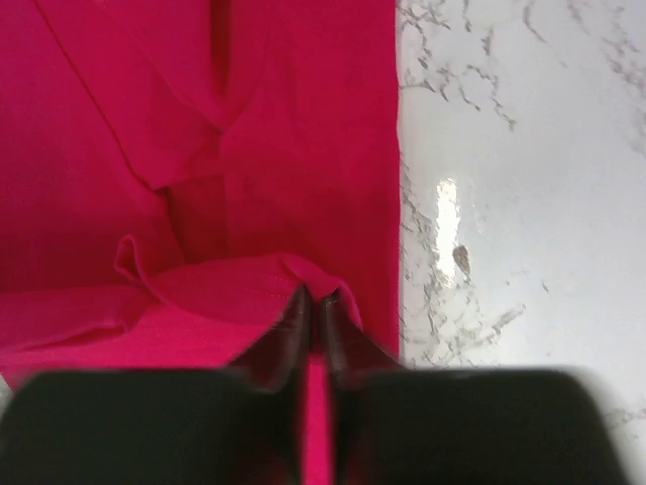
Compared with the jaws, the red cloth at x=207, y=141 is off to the left.
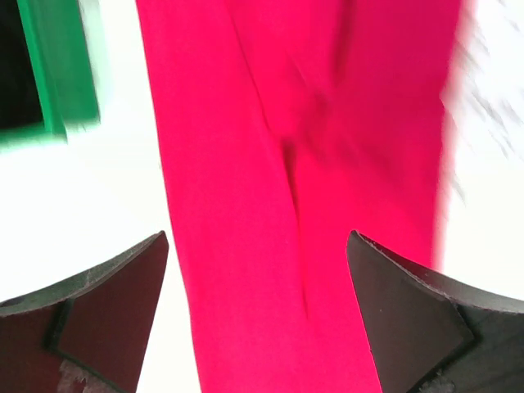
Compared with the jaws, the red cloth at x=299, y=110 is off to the right.
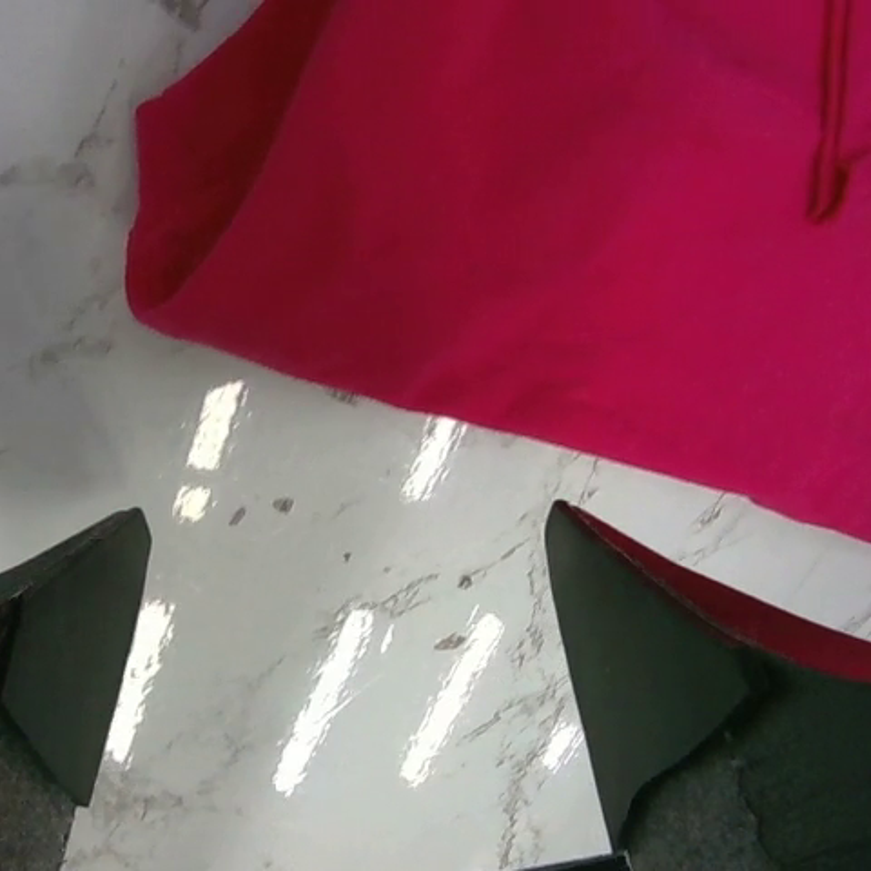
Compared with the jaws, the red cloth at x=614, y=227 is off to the right.
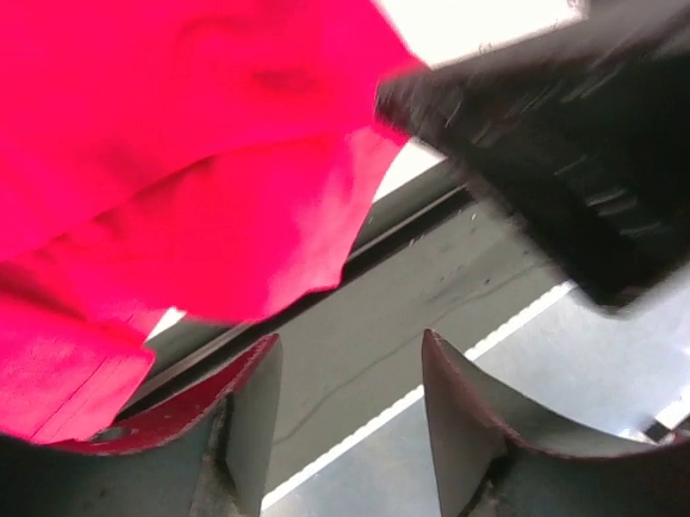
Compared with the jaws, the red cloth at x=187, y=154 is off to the left.
